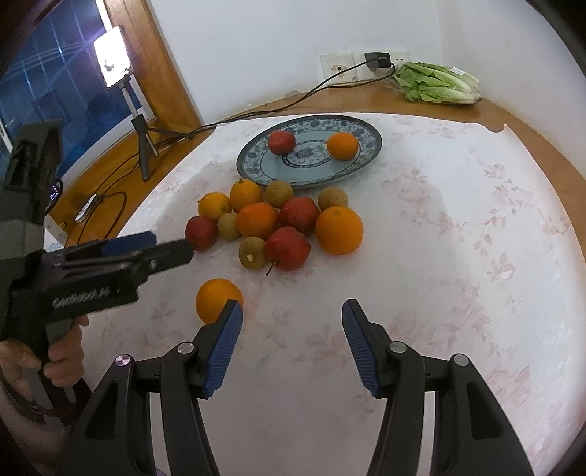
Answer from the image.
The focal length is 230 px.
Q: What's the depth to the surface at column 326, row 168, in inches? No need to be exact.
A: 9 inches
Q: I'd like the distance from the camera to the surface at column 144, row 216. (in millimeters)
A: 278 millimeters
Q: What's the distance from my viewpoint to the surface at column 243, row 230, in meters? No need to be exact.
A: 0.18 meters
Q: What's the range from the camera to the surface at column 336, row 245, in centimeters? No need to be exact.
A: 15 centimeters
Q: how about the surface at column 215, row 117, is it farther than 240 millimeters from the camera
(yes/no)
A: yes
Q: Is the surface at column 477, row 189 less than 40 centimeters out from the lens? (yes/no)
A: yes
